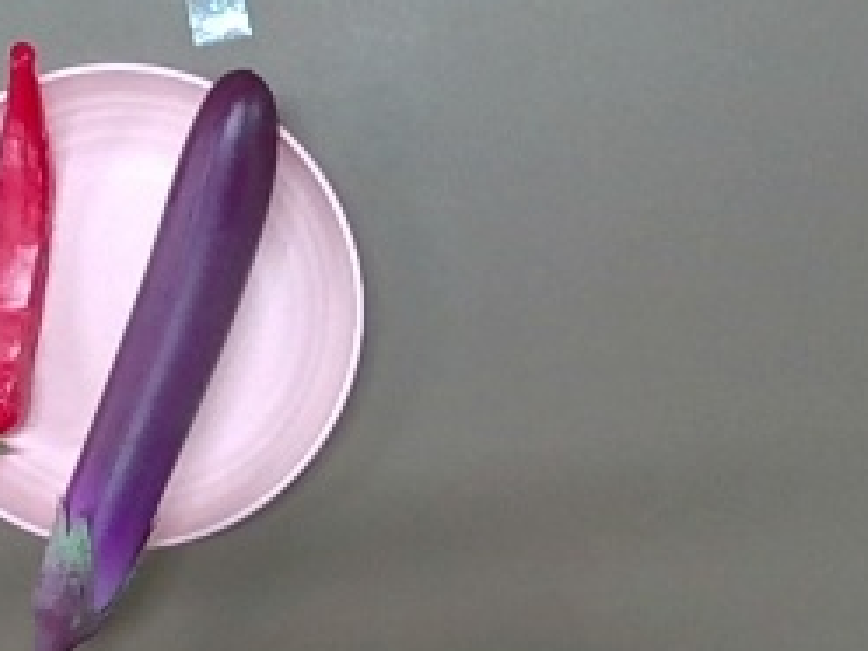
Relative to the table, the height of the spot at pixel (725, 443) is 0 centimetres.
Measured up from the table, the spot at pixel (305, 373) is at 2 centimetres.
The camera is 57 centimetres above the table.
